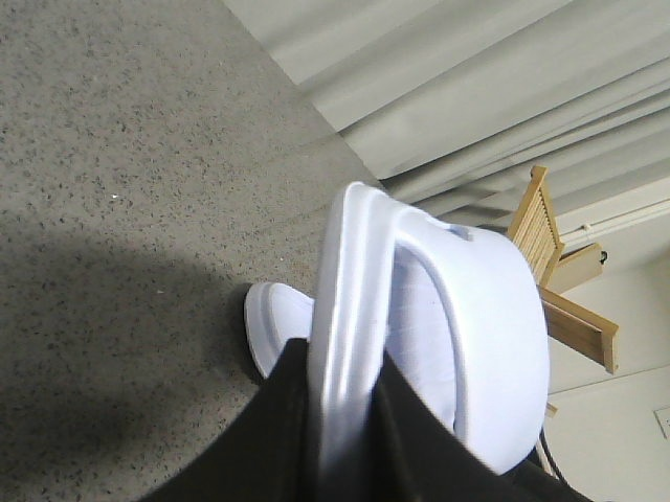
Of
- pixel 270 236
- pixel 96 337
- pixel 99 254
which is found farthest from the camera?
pixel 270 236

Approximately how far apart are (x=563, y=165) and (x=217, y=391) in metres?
0.945

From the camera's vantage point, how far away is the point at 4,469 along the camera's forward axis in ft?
0.646

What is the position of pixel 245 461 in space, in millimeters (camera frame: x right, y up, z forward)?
(-12, -31, 68)

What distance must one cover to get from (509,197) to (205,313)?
948 mm

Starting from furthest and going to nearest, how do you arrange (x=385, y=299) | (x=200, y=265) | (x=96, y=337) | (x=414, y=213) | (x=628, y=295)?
(x=628, y=295)
(x=200, y=265)
(x=96, y=337)
(x=414, y=213)
(x=385, y=299)

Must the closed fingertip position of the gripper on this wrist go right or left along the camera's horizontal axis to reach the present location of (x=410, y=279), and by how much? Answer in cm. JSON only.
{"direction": "right", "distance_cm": 2.4}

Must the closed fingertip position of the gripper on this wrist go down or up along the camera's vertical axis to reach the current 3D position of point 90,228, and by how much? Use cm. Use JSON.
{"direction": "up", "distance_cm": 3.4}

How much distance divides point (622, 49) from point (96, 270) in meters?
0.800

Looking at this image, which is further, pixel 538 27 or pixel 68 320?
pixel 538 27

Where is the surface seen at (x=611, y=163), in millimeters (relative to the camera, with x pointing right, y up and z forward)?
(578, 139, 1089)

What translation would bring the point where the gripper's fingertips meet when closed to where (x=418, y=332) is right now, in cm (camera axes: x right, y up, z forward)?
(2.7, 0.1, 4.8)

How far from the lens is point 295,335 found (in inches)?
15.20

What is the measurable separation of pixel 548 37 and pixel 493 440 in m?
0.732

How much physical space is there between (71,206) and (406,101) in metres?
0.625

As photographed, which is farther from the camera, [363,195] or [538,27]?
[538,27]

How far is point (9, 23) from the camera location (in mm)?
280

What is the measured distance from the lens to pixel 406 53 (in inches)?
27.42

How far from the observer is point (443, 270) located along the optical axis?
0.129 m

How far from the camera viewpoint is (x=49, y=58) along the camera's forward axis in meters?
0.298

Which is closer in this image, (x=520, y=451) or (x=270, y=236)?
(x=520, y=451)

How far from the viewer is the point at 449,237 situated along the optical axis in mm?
142

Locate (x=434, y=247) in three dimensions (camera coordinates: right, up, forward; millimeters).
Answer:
(25, -4, 131)

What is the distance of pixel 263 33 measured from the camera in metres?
0.632

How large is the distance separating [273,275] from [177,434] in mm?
183

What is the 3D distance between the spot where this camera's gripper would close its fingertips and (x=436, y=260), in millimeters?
38

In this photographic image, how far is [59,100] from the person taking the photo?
0.962 ft
